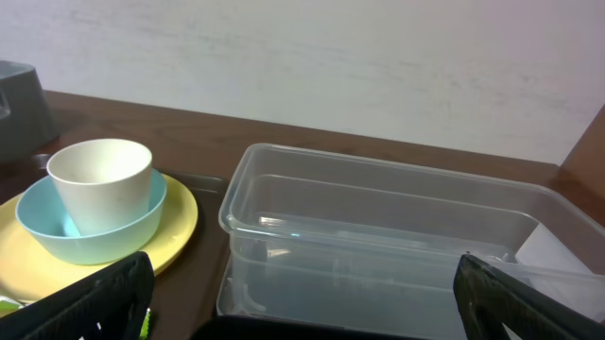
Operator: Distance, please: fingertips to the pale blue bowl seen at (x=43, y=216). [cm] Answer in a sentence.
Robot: The distance from the fingertips to the pale blue bowl seen at (x=43, y=216) is 28.4 centimetres.
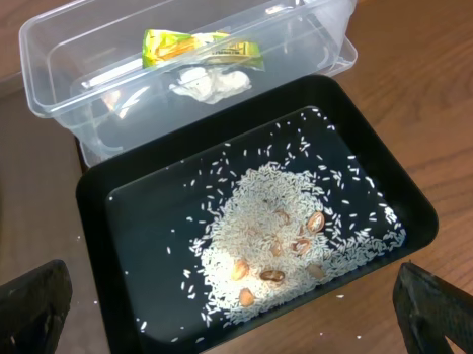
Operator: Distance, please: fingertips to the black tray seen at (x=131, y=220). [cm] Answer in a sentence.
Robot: The distance from the fingertips to the black tray seen at (x=131, y=220) is 24.4 centimetres.
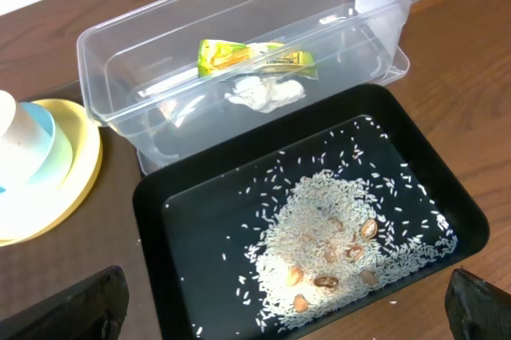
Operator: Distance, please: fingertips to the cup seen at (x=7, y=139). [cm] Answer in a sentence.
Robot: The distance from the fingertips to the cup seen at (x=7, y=139) is 33.0 centimetres.
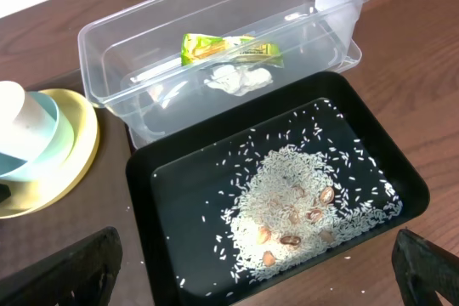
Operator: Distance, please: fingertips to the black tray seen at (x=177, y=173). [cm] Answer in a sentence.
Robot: The distance from the fingertips to the black tray seen at (x=177, y=173) is 25.2 centimetres.
